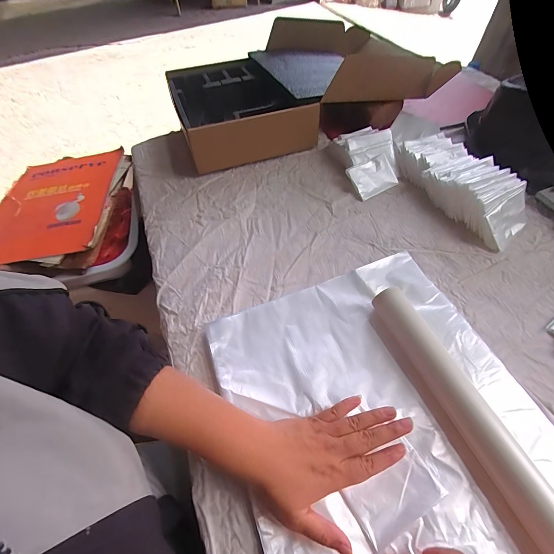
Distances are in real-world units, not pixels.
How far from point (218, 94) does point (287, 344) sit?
652 millimetres

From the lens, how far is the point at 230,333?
38.1 cm

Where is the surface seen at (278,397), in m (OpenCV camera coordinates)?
(0.001, 0.135, 0.337)

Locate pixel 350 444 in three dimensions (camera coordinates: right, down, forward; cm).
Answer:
(6.9, 15.7, 28.3)

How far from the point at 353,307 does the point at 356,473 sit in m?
0.193

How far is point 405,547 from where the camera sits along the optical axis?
26.6cm

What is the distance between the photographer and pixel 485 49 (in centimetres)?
158.2

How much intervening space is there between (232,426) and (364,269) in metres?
0.267

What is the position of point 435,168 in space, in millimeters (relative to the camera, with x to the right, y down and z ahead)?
(268, -184, 510)

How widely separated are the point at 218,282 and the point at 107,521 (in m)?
0.299

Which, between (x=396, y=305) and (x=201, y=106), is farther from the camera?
(x=201, y=106)

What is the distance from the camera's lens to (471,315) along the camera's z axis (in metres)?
0.402

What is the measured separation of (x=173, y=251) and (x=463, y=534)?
1.577 feet

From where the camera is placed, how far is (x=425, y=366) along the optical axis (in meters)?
0.352

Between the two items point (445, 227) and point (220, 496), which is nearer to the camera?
point (220, 496)

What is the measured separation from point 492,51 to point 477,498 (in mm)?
2095

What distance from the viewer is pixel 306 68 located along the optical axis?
0.689 metres

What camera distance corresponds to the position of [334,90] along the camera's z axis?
0.560 meters

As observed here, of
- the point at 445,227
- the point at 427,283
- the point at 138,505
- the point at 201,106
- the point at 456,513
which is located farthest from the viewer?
the point at 201,106

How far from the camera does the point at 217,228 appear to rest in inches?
19.74

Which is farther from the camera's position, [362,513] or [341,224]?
[341,224]

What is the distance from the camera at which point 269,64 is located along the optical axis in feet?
2.334

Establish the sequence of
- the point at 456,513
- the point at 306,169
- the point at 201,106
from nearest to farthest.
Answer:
the point at 456,513 → the point at 306,169 → the point at 201,106
